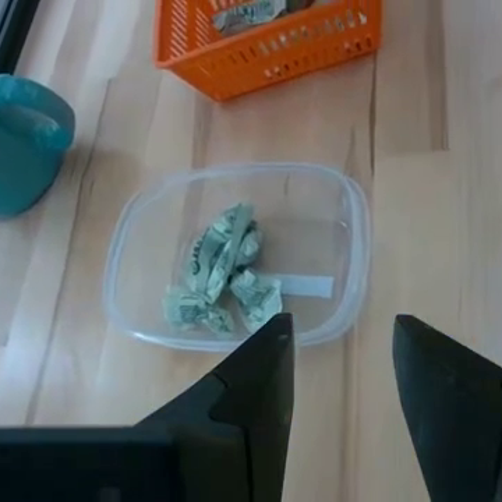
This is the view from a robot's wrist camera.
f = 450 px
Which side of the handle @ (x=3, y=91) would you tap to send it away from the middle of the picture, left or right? right
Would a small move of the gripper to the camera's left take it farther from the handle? no
